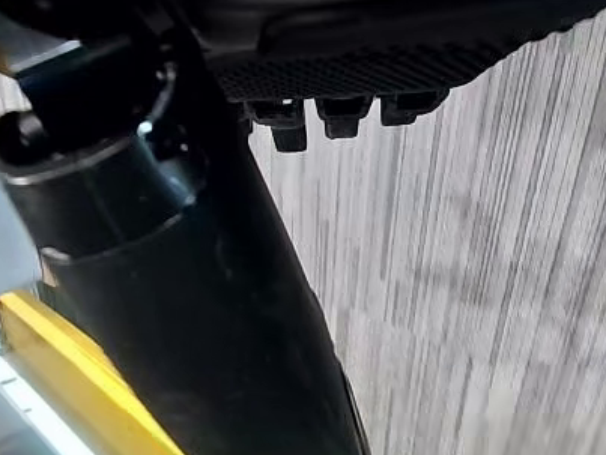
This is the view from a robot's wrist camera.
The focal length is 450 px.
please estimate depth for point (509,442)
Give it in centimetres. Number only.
73.7
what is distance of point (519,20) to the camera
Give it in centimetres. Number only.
5.8
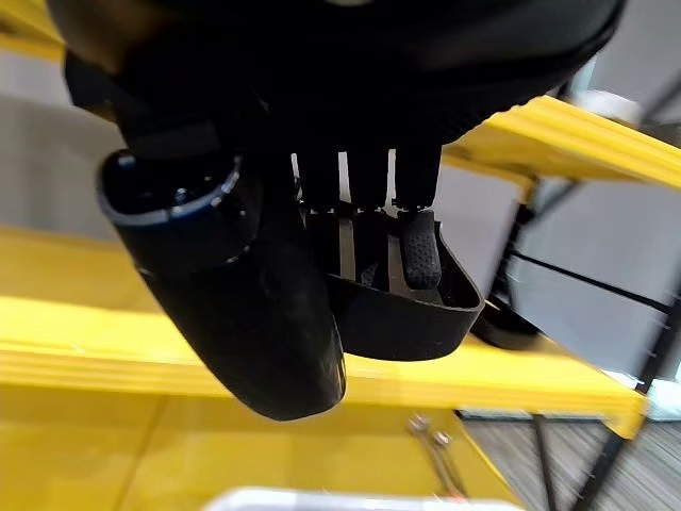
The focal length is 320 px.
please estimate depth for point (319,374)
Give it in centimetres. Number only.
9.7
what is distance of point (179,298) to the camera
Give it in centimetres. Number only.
6.9
